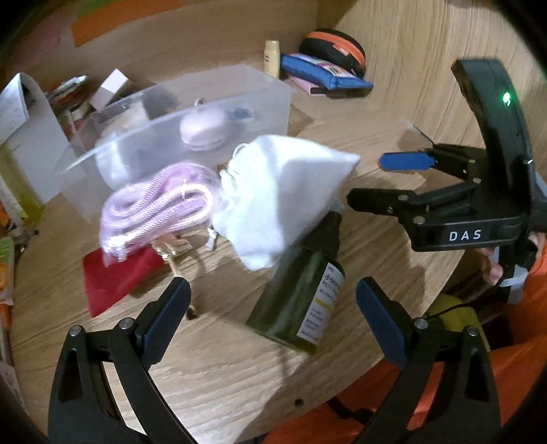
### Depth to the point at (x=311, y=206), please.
12.6 cm

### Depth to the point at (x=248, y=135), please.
20.1 cm

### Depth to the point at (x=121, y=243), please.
12.3 cm

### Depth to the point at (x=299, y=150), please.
13.1 cm

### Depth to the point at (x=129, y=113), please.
18.7 cm

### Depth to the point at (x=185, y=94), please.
25.6 cm

